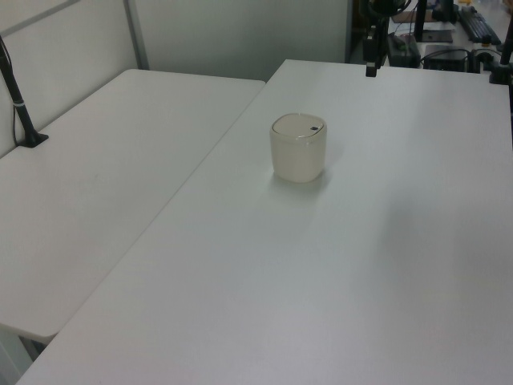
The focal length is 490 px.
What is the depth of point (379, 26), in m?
0.946
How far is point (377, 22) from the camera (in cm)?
93.8
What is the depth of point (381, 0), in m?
0.912
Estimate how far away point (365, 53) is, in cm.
96.2
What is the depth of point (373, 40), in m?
0.931
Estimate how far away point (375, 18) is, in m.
0.934
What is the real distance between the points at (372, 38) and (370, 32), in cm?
1.8
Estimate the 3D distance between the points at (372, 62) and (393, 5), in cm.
11.6
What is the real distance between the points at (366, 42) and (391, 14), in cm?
6.9
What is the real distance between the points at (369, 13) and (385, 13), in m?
0.030
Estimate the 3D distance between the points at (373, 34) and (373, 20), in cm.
2.8
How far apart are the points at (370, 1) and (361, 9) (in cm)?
3.0
